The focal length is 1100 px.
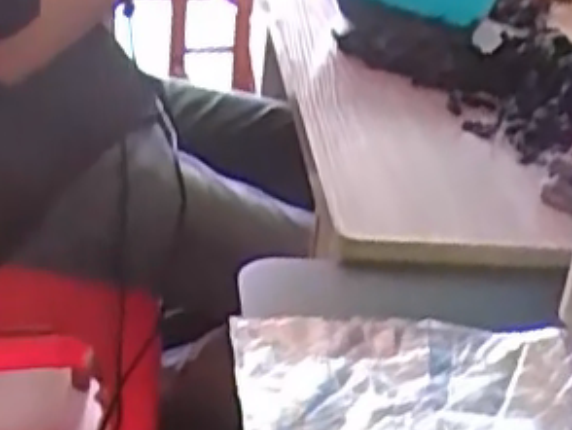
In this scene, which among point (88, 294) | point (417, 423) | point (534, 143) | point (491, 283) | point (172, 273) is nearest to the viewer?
point (417, 423)

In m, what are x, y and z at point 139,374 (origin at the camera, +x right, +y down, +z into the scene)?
(-0.187, 0.203, 1.419)

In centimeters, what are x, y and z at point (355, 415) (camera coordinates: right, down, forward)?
(3.7, 10.6, 58.3)

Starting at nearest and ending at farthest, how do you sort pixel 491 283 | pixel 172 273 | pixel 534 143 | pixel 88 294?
pixel 491 283, pixel 534 143, pixel 88 294, pixel 172 273

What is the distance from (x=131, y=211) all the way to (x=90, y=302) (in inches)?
4.30

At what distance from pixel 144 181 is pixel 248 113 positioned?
0.336m

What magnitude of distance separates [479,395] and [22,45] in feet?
2.436

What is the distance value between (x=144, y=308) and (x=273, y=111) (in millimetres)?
379

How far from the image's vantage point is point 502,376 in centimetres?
63.2

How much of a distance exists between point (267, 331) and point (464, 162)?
39.3 centimetres

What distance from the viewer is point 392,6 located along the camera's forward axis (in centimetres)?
112.4

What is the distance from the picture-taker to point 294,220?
1210 millimetres

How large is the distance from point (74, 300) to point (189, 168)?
0.632ft

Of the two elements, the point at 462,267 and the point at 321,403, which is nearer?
the point at 321,403

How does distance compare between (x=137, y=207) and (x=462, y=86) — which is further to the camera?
(x=137, y=207)

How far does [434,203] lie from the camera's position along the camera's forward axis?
96.2 cm

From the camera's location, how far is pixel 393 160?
37.94 inches

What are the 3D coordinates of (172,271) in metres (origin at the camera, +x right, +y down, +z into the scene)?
(-0.135, 0.067, 1.318)

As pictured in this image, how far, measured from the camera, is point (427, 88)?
1.016 m

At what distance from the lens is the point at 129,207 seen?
48.12 inches

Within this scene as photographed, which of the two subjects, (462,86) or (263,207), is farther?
(263,207)

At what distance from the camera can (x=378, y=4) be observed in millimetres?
1117

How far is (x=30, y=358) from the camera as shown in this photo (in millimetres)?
1644
